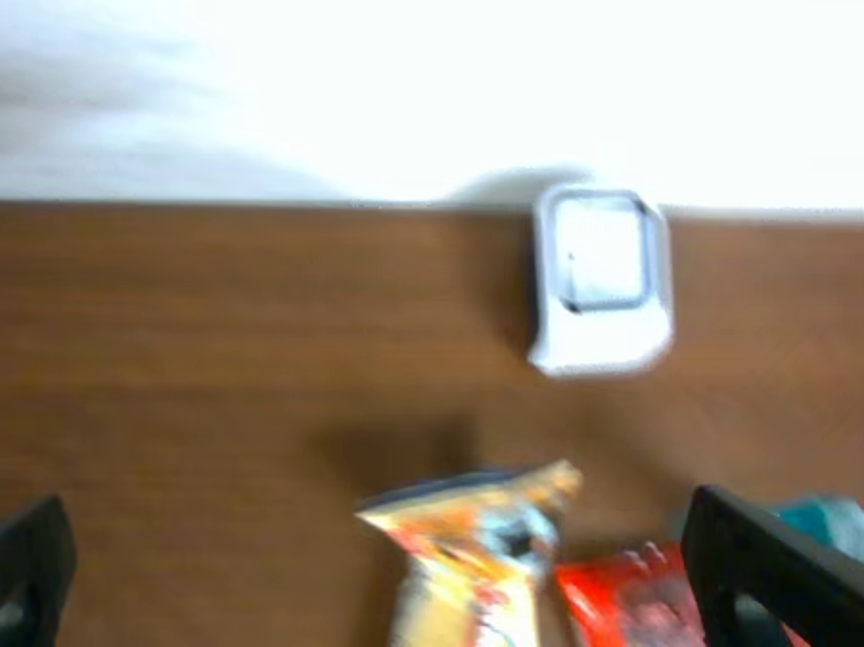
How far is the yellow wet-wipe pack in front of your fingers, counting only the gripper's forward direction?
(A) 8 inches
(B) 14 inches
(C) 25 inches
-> A
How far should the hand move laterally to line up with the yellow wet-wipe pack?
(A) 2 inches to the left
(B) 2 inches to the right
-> B
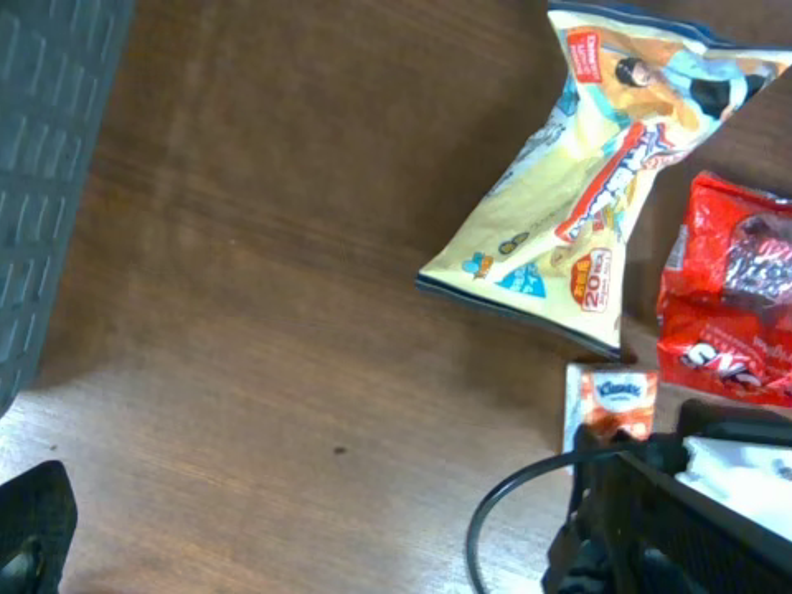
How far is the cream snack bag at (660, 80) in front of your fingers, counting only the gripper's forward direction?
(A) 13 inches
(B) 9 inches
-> B
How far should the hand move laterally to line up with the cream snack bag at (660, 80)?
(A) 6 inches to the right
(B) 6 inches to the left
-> A
